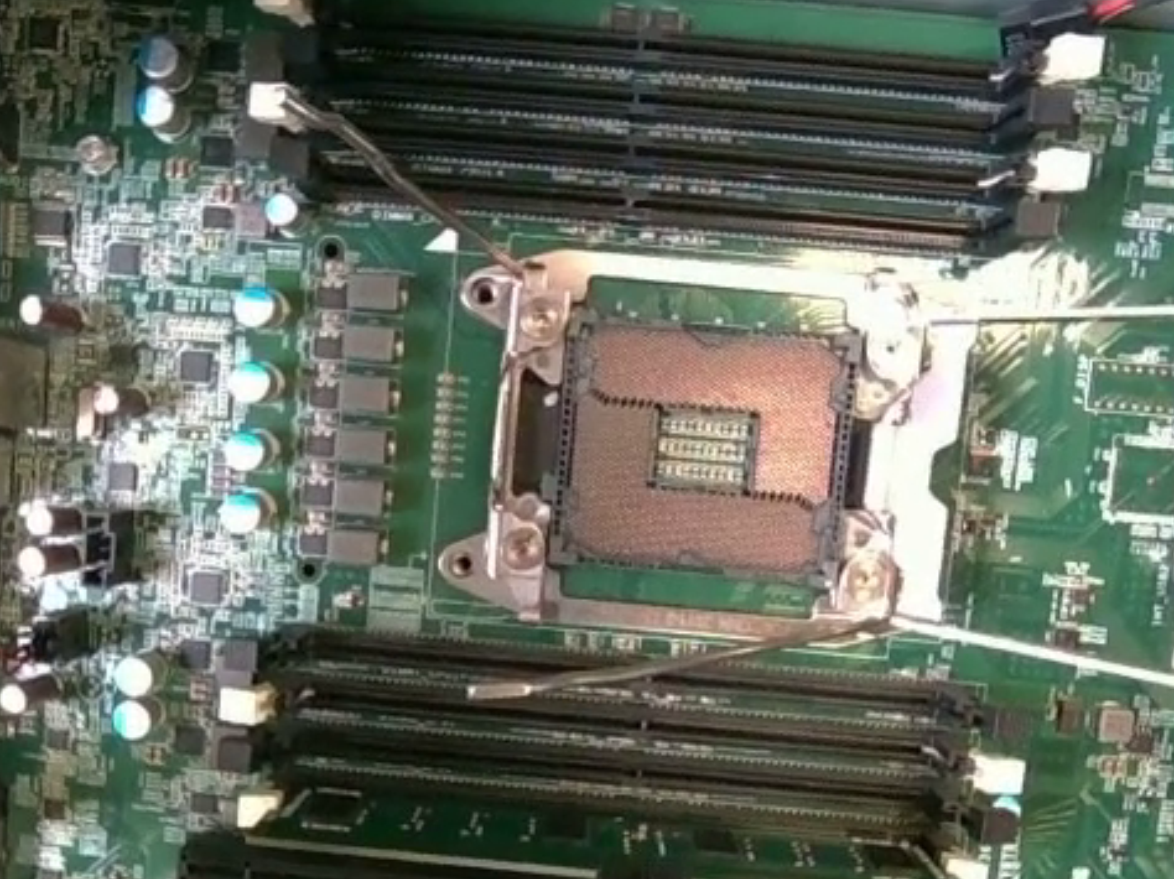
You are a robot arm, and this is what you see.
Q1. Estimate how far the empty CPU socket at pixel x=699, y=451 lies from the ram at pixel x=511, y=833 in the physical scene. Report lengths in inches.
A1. Just about 3.4 in.

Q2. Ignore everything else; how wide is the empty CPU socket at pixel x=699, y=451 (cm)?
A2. 5.8 cm, roughly.

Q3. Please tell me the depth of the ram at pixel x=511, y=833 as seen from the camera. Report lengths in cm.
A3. 19.0 cm from the camera.

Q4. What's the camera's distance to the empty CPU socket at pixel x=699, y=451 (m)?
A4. It's about 0.201 m away.

